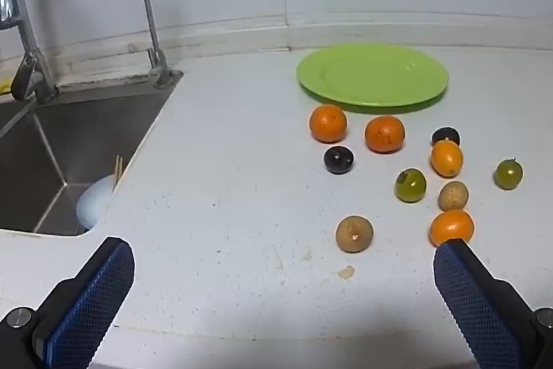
**How far off is the green plate from whoever took this picture in cm? Leave out the unit.**
52.0

**narrower than 1cm, the brown round fruit at (355, 233)? Reply YES or NO.**
NO

**What's the distance from my viewpoint to the brown round fruit at (355, 233) in cm? Leave out the unit.**
25.4

